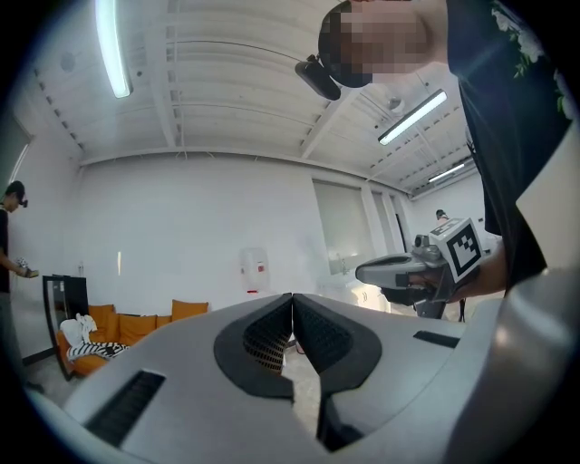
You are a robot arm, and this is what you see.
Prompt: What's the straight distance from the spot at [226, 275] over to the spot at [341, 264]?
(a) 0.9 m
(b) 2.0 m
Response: (b)

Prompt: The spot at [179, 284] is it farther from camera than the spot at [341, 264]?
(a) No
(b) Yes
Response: (a)

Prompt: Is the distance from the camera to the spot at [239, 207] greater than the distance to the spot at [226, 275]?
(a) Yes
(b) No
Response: (a)

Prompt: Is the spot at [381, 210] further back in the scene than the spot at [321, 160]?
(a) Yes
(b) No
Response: (a)

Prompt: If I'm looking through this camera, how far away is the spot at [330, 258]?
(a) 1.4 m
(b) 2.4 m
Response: (b)

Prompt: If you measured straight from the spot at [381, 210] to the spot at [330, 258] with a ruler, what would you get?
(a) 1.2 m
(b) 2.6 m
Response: (b)

